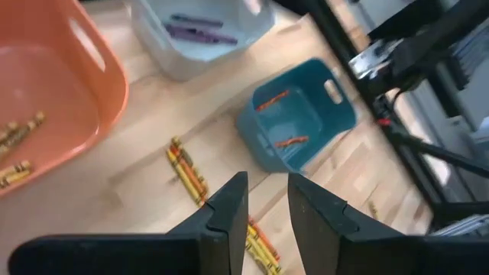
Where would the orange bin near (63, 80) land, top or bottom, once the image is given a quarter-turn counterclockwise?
bottom
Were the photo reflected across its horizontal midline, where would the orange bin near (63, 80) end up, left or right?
left
